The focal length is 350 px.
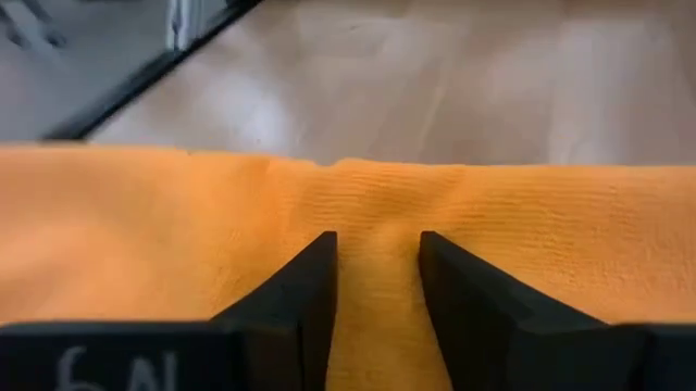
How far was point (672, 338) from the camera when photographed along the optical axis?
3.5 cm

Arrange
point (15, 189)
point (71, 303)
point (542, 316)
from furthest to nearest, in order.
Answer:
point (15, 189)
point (71, 303)
point (542, 316)

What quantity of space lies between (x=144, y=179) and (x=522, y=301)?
5.58 inches

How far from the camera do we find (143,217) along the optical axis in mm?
137

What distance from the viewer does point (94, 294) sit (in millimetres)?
124

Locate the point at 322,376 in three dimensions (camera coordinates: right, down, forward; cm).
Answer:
(-0.7, 4.4, 8.6)

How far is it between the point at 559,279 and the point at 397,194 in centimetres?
5.4

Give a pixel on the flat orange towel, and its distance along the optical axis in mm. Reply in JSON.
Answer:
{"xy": [375, 218], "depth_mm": 118}

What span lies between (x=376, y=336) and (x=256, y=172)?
0.07 metres

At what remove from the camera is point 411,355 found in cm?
9.8

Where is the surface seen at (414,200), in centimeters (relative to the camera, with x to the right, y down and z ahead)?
(2.2, 0.1, 11.8)

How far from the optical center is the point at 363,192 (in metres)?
0.12

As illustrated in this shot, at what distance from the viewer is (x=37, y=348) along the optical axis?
1.31 inches

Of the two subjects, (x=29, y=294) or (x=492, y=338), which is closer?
(x=492, y=338)

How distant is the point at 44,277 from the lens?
130mm

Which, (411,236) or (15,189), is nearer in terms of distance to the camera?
(411,236)

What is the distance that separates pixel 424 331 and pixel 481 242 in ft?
0.11

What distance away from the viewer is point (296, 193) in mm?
127
